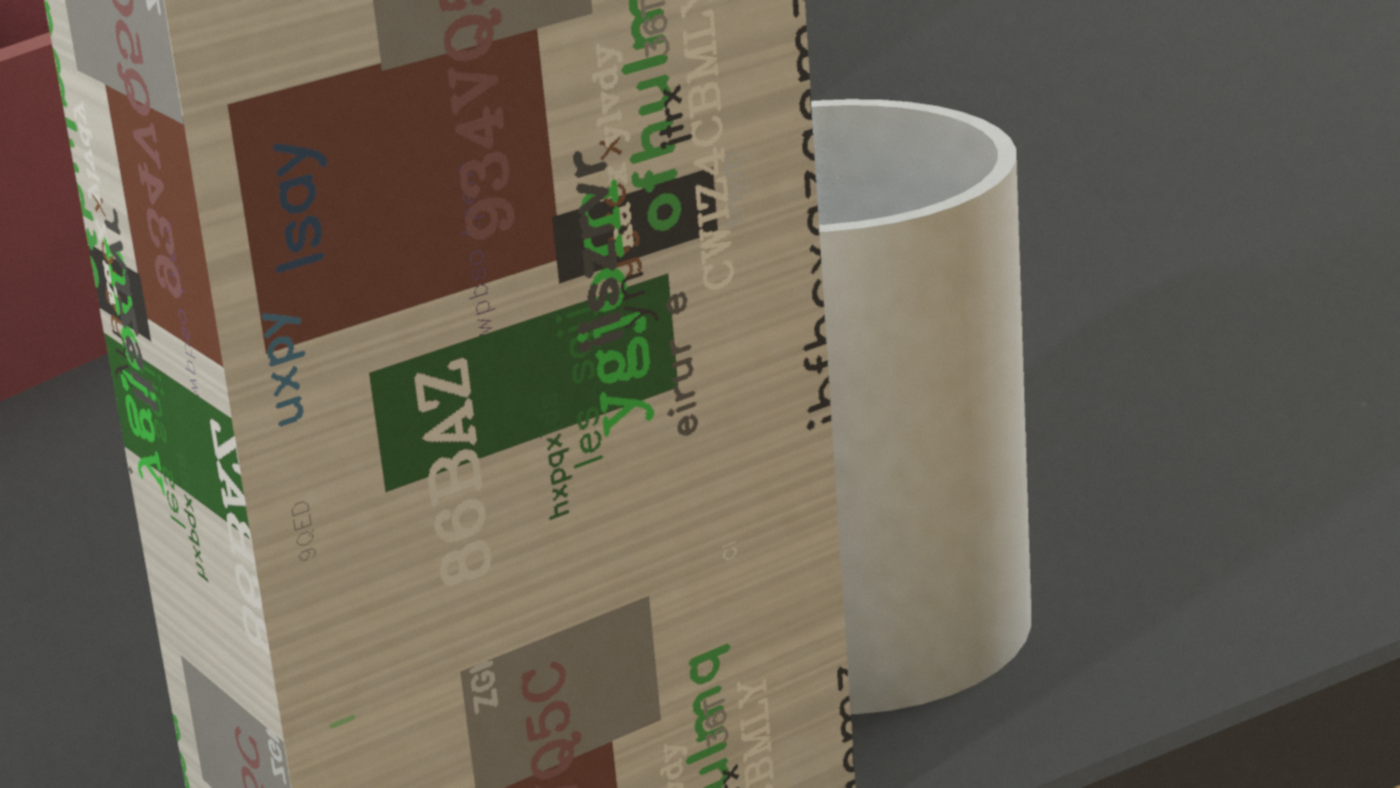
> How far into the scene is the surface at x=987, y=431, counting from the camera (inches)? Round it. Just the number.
18
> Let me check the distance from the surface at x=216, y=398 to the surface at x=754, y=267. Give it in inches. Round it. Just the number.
3
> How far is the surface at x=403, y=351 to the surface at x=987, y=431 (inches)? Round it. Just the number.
5
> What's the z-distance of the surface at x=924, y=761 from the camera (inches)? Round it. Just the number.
18
